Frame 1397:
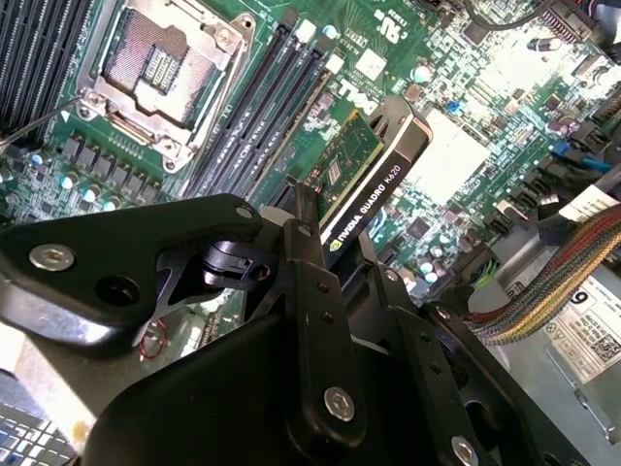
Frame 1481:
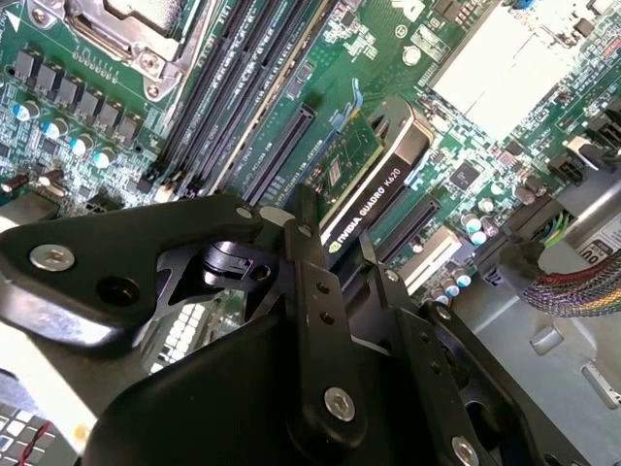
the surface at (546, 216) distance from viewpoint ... 185 millimeters
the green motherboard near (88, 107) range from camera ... 184 millimeters
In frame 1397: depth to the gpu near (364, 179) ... 121 millimeters
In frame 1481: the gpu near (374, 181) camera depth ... 132 millimeters
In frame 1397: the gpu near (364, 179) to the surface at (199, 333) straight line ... 203 millimeters
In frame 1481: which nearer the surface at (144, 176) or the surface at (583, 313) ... the surface at (583, 313)
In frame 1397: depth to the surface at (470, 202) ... 242 millimeters
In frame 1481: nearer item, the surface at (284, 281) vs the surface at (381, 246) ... the surface at (284, 281)
